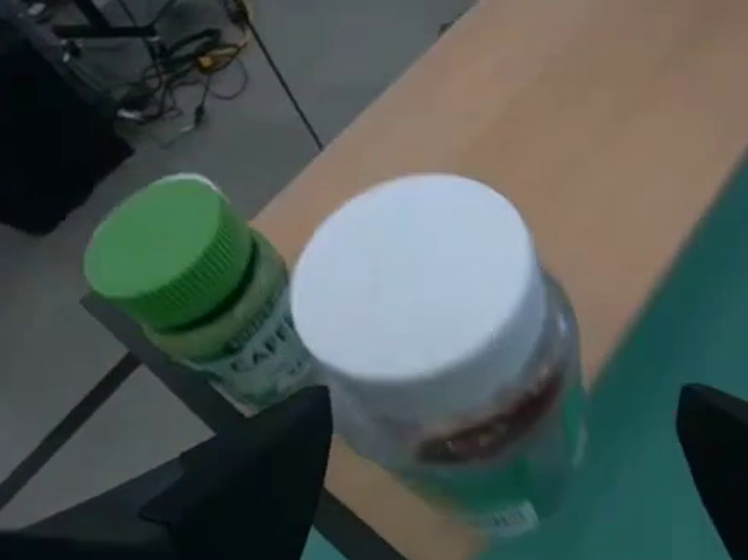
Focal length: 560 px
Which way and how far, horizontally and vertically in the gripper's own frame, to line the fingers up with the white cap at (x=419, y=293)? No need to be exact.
Left: 2 centimetres, up: 2 centimetres
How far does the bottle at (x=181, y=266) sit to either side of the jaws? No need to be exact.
Left: 8 centimetres
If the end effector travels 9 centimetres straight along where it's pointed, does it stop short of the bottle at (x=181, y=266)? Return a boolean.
False
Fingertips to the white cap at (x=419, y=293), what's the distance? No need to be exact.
Around 3 centimetres
